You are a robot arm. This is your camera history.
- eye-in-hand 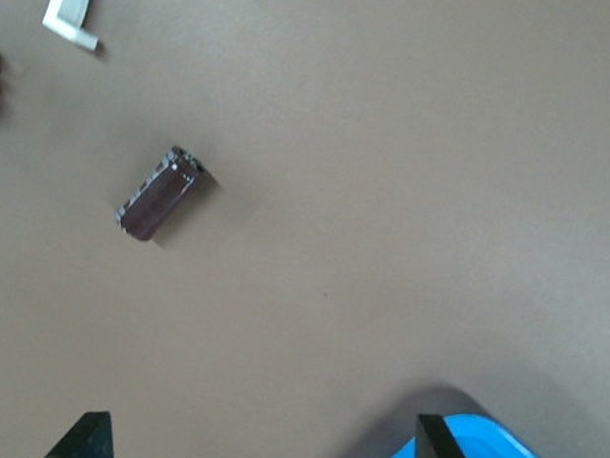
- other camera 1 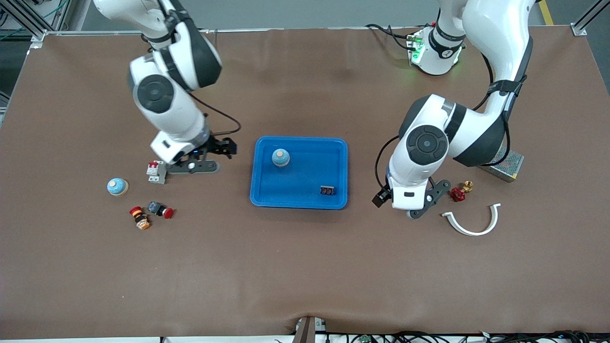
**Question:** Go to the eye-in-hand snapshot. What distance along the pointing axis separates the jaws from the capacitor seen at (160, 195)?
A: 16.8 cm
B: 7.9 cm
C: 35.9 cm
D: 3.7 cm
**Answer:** A

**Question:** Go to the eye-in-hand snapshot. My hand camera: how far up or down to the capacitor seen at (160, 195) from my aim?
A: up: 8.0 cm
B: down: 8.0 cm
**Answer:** A

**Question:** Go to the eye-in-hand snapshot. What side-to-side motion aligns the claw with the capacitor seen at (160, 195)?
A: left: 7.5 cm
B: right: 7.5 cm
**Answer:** A

